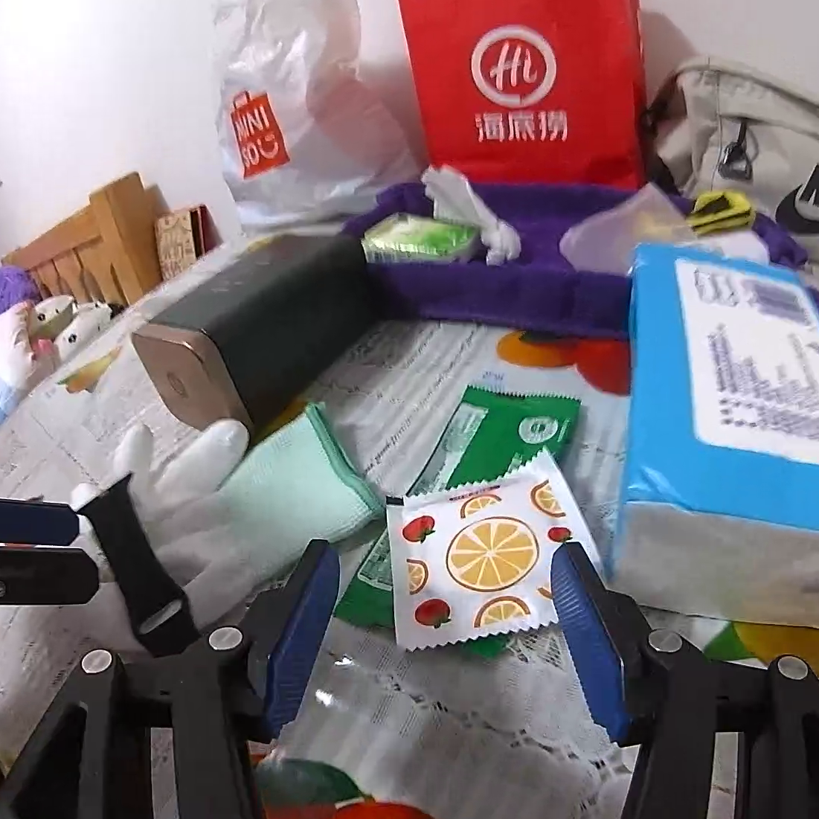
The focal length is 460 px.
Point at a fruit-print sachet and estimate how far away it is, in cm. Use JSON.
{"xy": [471, 550], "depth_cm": 14.7}
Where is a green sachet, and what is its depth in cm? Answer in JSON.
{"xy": [492, 435], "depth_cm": 19.5}
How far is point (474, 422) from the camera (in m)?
0.203
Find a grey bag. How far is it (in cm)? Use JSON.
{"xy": [747, 117], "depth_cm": 26.9}
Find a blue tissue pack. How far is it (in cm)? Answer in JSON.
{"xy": [760, 503], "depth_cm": 8.8}
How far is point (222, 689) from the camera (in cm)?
6.0
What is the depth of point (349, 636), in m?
0.136
